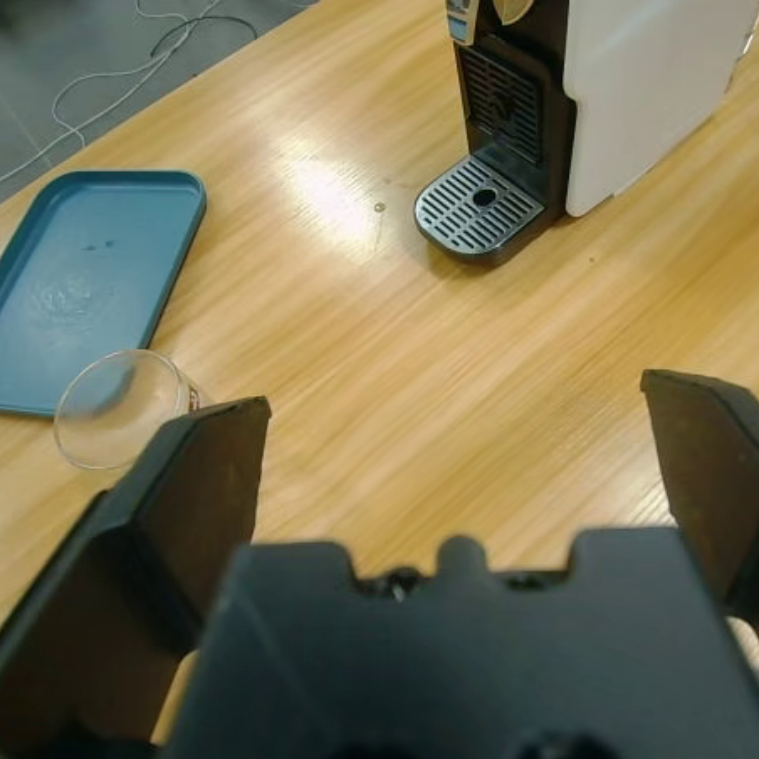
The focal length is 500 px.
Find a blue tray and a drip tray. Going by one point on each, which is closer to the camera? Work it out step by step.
Blue tray: at (78, 289), depth ≈ 41.4 cm
Drip tray: at (469, 210), depth ≈ 37.6 cm
Compare the depths: 37.6 < 41.4
Closer to the camera: drip tray
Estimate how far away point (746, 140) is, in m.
0.405
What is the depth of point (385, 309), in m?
0.379
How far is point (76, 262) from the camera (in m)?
0.425
